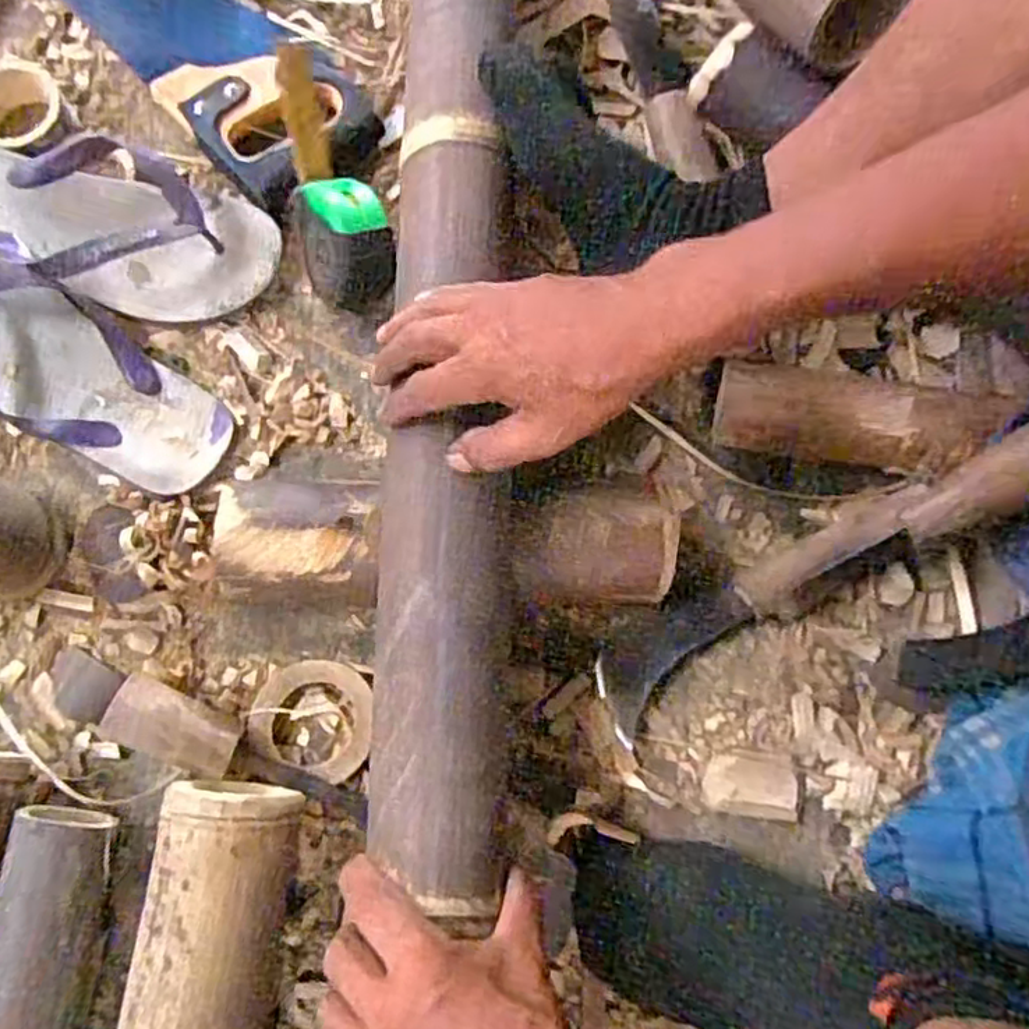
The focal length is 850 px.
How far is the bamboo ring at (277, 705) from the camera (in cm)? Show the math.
Opposite edges: (245, 723), (372, 723)
True size ~ 8.0 cm
Size in the image = 372 - 245 = 127 px
Distance = focal length * true size / size in the image = 850 * 8.0 / 127 = 53.5 cm
